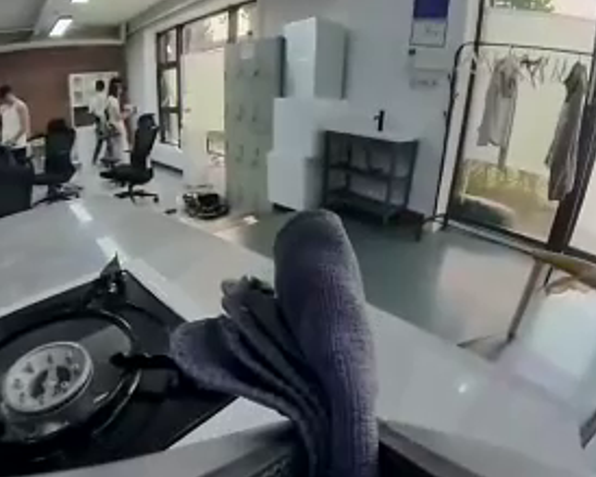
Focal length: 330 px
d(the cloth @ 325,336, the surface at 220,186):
4.38 m.
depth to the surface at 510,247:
2.31 m.
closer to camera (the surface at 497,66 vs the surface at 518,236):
The surface at 497,66.
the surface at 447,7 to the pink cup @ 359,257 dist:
Not in frame.
